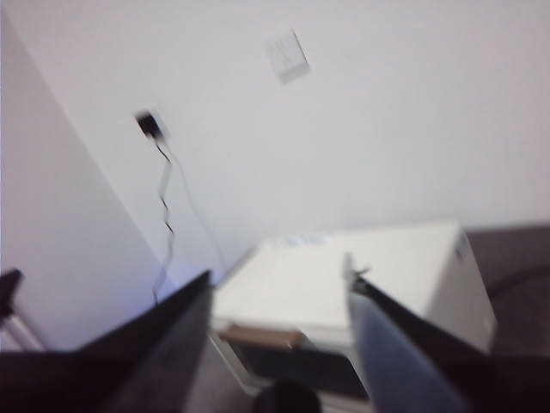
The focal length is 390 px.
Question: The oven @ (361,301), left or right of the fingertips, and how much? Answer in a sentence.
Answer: Relative to the jaws, the side-to-side position of the oven @ (361,301) is 23 mm to the right.

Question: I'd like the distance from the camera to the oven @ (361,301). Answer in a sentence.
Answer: The z-distance from the camera to the oven @ (361,301) is 110 mm.

